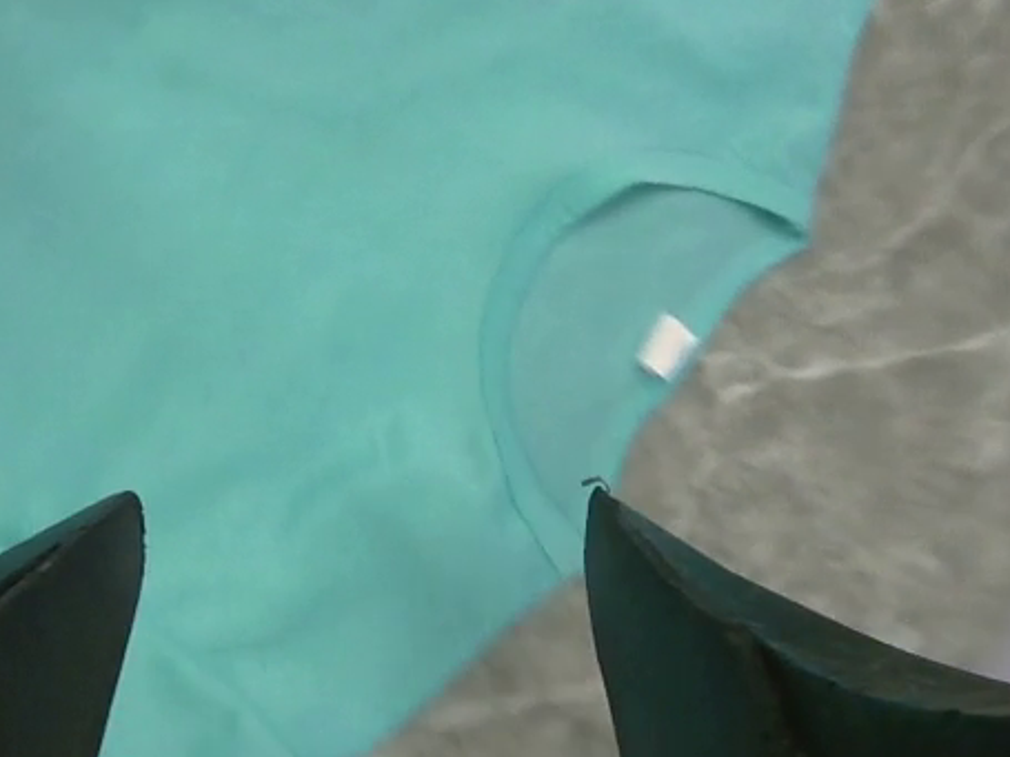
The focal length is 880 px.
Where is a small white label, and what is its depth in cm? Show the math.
Position in the image: (671, 340)
Endpoints: (655, 374), (680, 323)
Span in pixels = √((680 - 655)² + (374 - 323)²) = 57 px
True span ≈ 2.4 cm
Distance = focal length × true span / span in pixels = 880 × 2.4 / 57 = 37.1 cm
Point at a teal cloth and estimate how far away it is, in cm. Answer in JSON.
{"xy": [280, 207], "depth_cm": 31.7}
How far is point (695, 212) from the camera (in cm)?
36.3
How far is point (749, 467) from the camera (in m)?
0.37
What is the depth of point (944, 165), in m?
0.40
